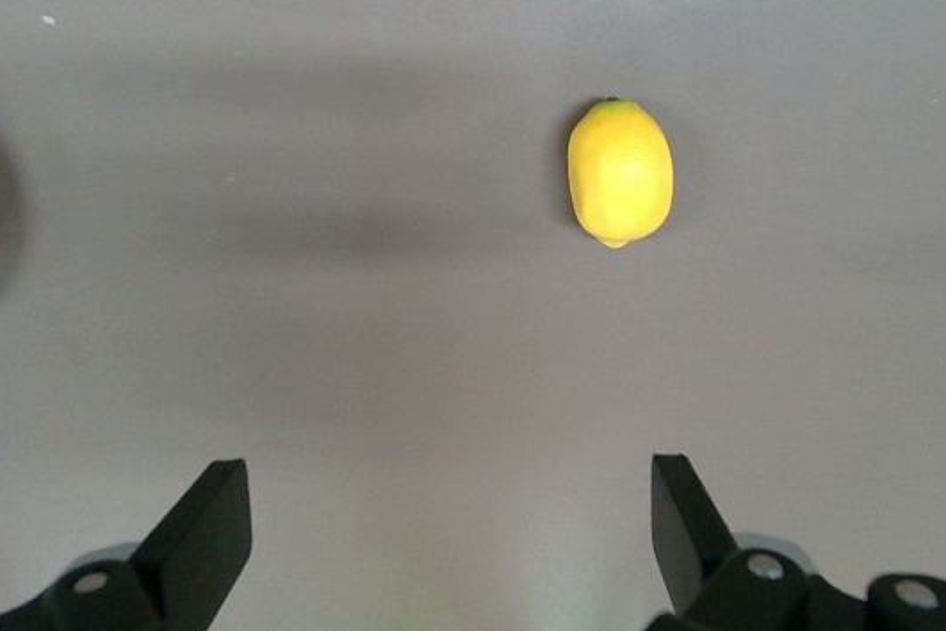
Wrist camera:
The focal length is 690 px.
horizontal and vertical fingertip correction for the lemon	right by 82 mm; up by 61 mm
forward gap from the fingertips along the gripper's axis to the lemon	228 mm
